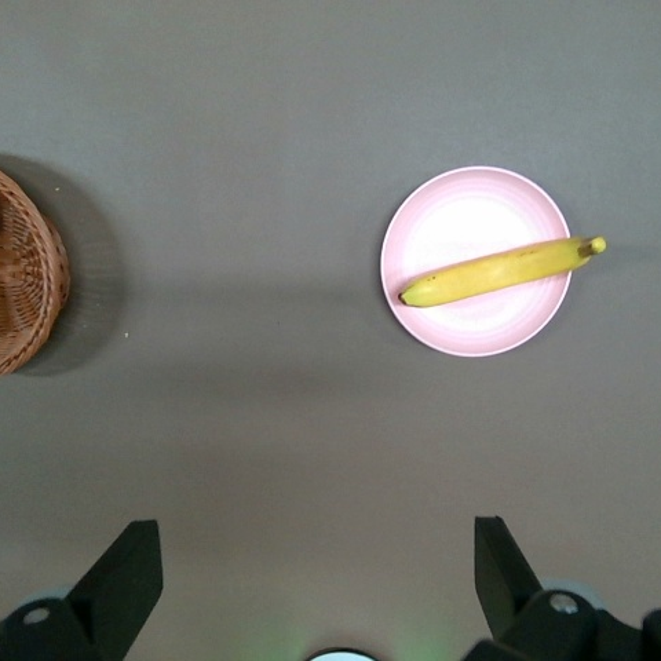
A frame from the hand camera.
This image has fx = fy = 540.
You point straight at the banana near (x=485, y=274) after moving fifteen centimetres right and seven centimetres up.
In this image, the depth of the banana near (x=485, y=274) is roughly fifty-four centimetres.
